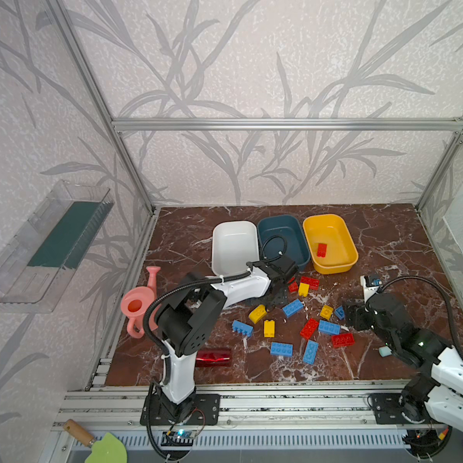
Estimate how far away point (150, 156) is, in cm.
107.2
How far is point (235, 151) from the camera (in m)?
1.07
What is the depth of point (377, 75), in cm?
86.5
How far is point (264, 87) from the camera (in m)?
0.89
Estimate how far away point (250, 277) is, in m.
0.63
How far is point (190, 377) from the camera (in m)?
0.62
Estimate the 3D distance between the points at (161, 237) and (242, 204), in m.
0.36
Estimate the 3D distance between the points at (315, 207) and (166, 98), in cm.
69.5
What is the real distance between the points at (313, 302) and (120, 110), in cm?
90.1
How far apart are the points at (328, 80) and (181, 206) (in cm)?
76.7
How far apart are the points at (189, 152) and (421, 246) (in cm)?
95.8
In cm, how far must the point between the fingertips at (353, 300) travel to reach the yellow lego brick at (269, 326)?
26.6
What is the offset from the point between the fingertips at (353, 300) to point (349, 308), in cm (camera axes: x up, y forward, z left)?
0.2, -9.4, 3.6
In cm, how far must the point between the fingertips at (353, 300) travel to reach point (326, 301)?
14.0
